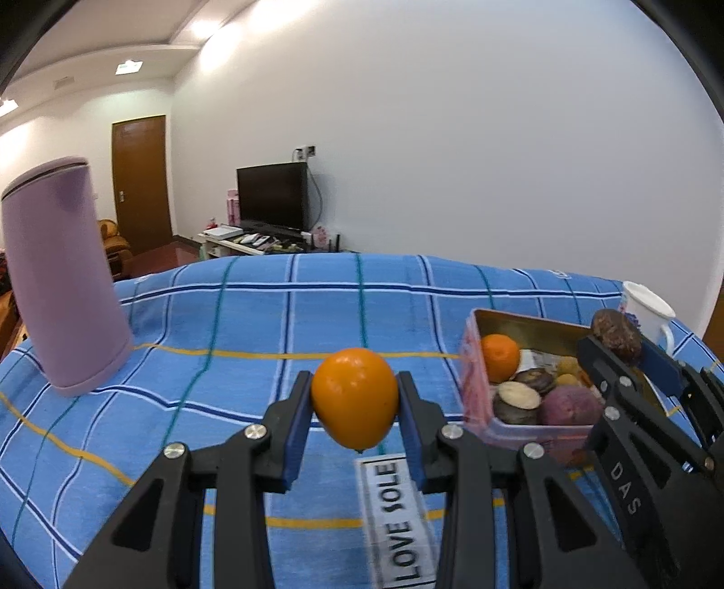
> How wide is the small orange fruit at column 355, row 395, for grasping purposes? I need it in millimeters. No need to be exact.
34 mm
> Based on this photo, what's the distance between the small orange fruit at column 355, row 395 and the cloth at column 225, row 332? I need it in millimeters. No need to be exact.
217 mm
